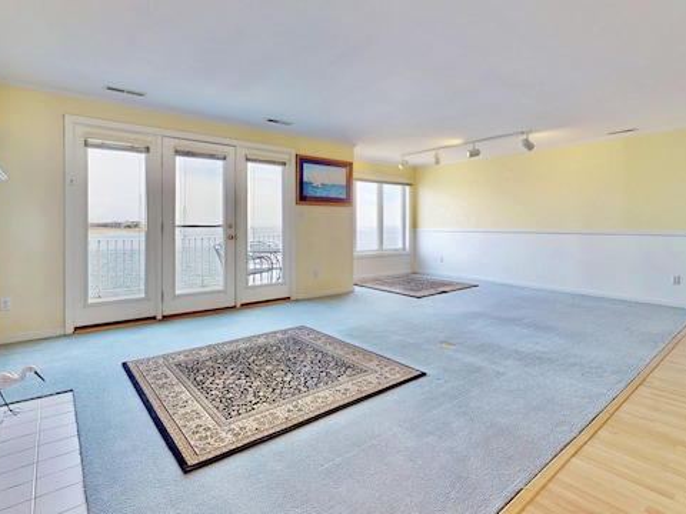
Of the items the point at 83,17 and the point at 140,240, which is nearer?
the point at 83,17

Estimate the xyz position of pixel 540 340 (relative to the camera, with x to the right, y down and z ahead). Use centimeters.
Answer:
(182, 77, 338)

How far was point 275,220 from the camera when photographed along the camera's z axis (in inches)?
207

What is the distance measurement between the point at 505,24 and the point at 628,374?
97.7 inches

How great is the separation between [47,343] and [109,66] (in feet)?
7.95

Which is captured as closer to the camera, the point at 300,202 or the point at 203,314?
the point at 203,314

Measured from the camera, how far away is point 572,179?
5618 millimetres

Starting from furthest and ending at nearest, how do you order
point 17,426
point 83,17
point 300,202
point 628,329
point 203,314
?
point 300,202
point 203,314
point 628,329
point 83,17
point 17,426

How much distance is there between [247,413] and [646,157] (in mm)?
5706

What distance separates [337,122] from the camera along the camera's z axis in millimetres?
4620

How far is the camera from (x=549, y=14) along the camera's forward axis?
2.14 m

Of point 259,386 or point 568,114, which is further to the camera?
point 568,114

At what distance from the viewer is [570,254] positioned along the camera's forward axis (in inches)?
224

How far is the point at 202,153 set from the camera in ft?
15.0

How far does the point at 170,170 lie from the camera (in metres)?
4.38

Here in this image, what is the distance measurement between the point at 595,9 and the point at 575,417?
2.30m

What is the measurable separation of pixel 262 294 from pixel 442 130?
10.5 ft

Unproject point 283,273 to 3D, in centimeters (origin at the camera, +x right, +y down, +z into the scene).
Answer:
(-79, 23, 540)

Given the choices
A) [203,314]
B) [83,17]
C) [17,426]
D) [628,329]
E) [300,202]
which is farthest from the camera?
[300,202]

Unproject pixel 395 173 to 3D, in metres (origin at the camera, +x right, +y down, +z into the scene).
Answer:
(1.09, -1.70, 7.78)

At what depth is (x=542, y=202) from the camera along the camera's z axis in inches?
238

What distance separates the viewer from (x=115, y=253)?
416cm

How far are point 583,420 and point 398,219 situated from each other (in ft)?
20.8
